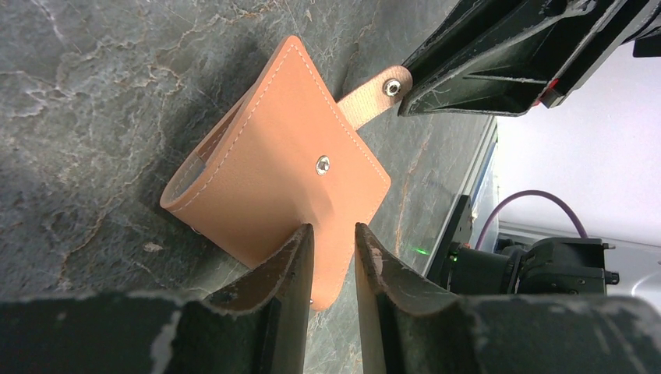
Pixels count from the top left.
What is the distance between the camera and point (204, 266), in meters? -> 0.124 meters
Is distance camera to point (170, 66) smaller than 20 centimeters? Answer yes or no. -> yes
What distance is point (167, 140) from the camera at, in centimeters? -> 10.7 centimeters
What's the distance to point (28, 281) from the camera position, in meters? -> 0.083 meters
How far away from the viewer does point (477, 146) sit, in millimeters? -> 468 millimeters
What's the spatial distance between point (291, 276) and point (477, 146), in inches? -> 17.4 inches
